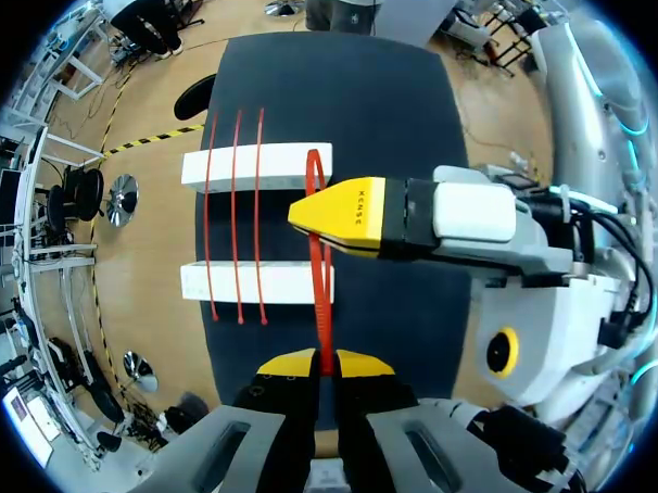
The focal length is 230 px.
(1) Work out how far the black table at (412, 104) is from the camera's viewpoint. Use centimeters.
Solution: Close to 50.5 cm.
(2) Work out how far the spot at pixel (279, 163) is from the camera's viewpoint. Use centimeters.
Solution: Close to 36.9 cm.
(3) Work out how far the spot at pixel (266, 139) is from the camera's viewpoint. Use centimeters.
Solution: Close to 47.1 cm.
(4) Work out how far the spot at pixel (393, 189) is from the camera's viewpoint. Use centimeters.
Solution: Close to 8.5 cm.
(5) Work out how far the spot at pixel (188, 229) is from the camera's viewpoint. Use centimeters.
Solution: Close to 118.6 cm.
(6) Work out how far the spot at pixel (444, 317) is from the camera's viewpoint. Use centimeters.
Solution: Close to 52.9 cm.
